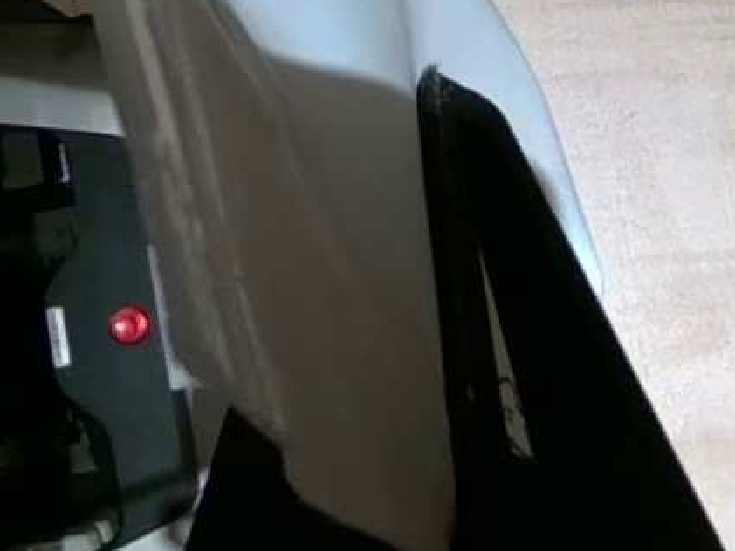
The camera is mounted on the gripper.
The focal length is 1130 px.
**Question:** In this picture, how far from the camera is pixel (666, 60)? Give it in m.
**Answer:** Close to 0.278 metres.

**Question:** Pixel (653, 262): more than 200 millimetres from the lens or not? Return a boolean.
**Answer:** True

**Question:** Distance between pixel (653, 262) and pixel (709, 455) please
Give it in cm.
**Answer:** Around 4.7 centimetres, point to point.

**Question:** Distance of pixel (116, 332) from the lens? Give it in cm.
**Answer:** Estimated at 78.3 centimetres.

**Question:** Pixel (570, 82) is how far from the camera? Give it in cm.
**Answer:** It's roughly 27.8 centimetres from the lens.

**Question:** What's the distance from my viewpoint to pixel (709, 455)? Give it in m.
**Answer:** I'd estimate 0.276 metres.

